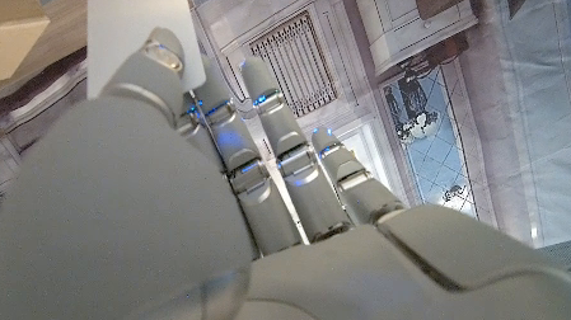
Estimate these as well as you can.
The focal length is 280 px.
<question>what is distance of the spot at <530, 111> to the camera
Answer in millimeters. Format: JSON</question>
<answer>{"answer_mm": 753}</answer>
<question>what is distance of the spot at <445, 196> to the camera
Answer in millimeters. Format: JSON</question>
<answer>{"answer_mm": 804}</answer>
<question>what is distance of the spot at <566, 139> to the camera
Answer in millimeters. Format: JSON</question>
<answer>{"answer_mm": 782}</answer>
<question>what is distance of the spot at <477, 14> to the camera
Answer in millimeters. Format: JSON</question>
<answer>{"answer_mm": 680}</answer>
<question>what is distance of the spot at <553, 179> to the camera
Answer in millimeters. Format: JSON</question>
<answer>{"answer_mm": 812}</answer>
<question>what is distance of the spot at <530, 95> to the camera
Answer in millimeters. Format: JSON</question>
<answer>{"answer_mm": 743}</answer>
